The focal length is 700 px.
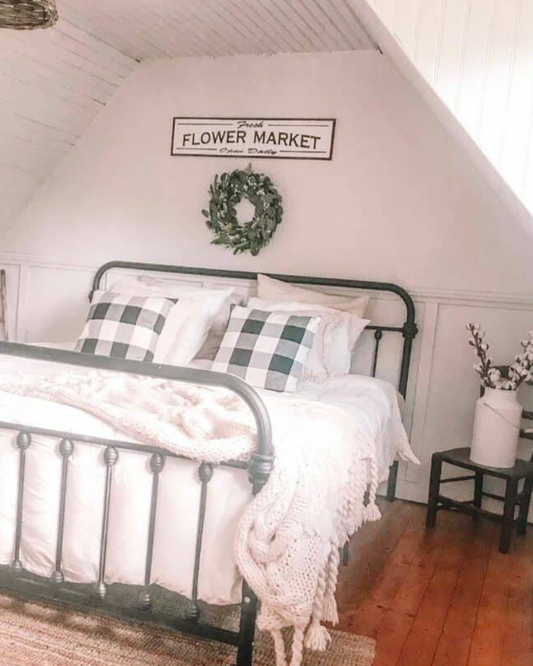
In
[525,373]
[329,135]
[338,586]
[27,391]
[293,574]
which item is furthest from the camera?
[329,135]

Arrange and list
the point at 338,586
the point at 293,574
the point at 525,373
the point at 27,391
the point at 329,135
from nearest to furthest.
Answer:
1. the point at 293,574
2. the point at 27,391
3. the point at 338,586
4. the point at 525,373
5. the point at 329,135

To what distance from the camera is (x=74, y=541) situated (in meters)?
1.75

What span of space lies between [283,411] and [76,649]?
33.8 inches

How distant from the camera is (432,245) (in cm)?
340

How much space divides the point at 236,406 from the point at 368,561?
1107 mm

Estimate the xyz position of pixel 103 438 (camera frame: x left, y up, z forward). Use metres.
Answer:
(0.41, -0.26, 1.75)

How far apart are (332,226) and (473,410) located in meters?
1.13

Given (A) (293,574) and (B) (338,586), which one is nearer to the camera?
(A) (293,574)

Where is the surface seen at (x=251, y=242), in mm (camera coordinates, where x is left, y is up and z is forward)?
(79, 470, 3665)

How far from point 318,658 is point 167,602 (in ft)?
1.65

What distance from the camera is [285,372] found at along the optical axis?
2.80 meters

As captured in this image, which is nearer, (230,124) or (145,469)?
(145,469)

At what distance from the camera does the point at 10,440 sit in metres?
1.80

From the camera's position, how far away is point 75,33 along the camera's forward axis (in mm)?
3347

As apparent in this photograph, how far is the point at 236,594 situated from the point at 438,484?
5.41ft

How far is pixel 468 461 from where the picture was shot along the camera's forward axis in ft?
9.91

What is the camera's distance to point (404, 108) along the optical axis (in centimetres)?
341

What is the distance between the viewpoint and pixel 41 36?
3.23 metres

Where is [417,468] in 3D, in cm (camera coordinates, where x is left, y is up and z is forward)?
(-75, -67, 348)

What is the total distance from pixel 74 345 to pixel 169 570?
191cm

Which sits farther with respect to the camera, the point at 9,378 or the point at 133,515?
the point at 9,378

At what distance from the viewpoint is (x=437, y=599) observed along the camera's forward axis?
2370 millimetres
